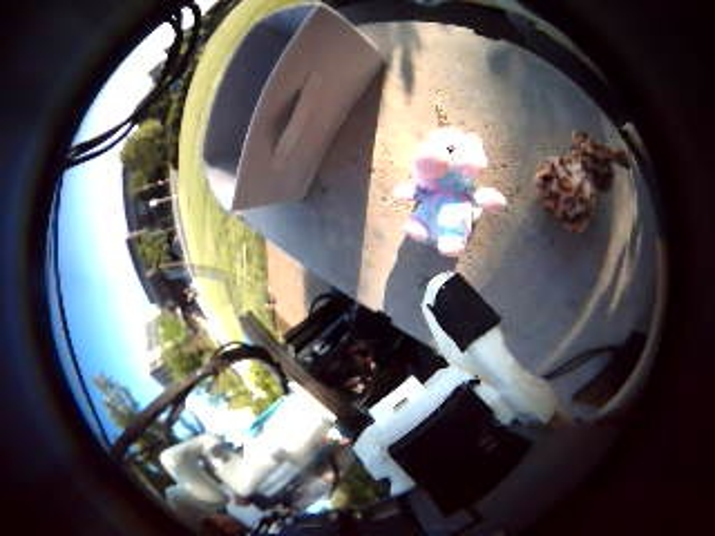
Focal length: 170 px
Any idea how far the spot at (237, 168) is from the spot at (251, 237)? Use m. My estimate is 1.655 m.
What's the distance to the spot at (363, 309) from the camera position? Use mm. Looks like 650 mm.
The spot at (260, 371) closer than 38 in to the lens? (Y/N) N.
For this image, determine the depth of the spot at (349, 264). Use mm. It's roughly 361 mm from the lens.
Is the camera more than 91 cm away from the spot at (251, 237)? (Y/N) Y.
